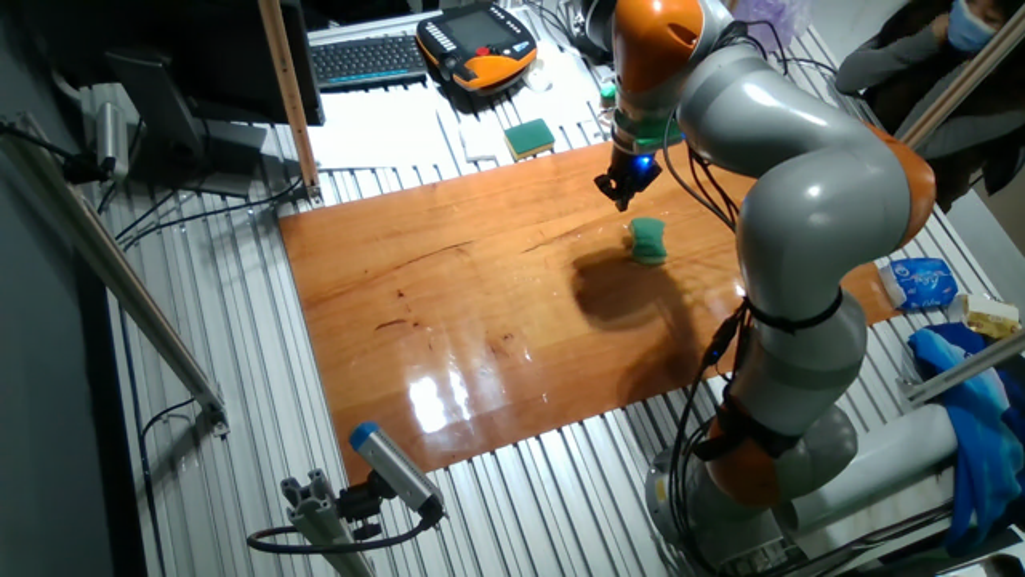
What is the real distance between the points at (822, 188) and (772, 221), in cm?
5.8
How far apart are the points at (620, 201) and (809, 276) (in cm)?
58.6
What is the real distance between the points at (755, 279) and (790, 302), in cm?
4.4
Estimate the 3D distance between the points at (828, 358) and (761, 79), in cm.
33.5
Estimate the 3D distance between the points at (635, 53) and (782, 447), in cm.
56.0
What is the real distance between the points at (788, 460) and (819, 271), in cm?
28.9
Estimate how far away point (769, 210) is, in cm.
74.9
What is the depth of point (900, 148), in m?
0.781
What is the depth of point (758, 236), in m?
0.759
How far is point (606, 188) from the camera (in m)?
1.258
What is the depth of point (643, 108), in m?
1.093
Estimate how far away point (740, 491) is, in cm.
95.0
